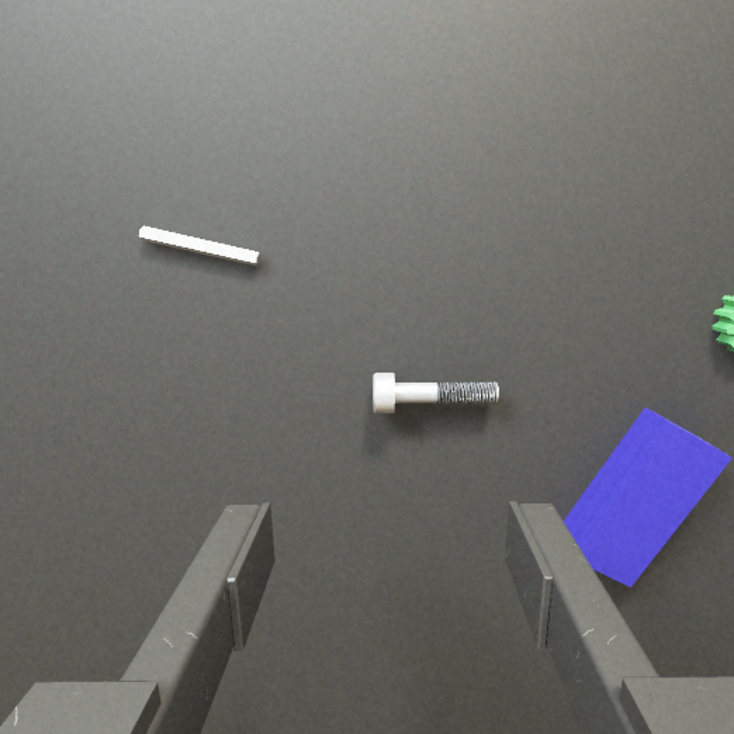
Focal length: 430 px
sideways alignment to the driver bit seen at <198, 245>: left: 8 centimeters
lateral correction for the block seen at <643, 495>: right
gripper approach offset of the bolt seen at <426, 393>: 7 centimeters
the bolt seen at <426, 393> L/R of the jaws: right
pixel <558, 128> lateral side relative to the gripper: right
